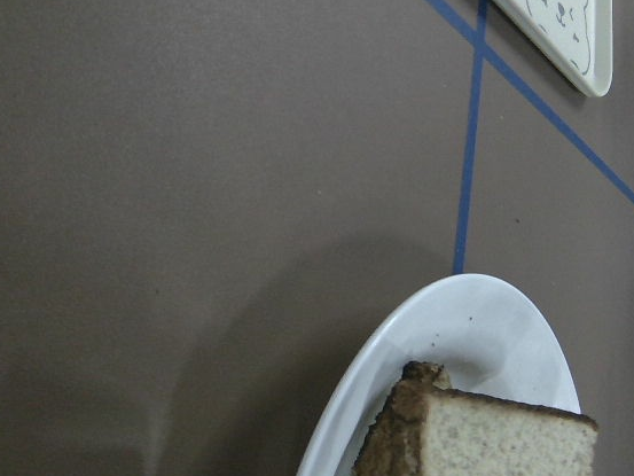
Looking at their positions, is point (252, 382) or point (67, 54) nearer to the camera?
point (67, 54)

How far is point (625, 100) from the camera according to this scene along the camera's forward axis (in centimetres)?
49.6

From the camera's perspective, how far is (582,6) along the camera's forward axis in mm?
423

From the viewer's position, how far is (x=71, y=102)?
14.6cm

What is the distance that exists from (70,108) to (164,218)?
0.132 ft

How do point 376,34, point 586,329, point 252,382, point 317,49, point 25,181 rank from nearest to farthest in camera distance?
point 25,181 → point 252,382 → point 317,49 → point 376,34 → point 586,329

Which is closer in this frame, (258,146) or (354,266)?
(258,146)

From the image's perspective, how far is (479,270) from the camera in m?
0.296

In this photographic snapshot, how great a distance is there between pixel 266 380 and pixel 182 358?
0.115 ft

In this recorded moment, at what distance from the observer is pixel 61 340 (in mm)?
142

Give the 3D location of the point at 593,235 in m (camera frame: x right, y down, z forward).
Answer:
(0.219, -0.002, 0.421)

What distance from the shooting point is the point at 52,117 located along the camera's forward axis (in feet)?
0.468

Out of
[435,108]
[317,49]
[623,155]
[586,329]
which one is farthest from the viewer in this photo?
[623,155]

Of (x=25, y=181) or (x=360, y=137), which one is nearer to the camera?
(x=25, y=181)

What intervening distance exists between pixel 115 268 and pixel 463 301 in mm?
141

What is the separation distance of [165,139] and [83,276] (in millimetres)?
49

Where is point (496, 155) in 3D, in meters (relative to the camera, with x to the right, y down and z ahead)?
(0.107, -0.049, 0.316)

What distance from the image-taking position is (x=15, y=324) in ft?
0.441

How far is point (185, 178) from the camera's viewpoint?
0.170 meters

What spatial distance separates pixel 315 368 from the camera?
0.205 metres

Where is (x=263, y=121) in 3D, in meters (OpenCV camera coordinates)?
(-0.019, -0.042, 0.193)

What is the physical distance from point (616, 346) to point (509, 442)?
0.310m

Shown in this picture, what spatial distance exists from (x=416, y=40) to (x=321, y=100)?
0.080 meters
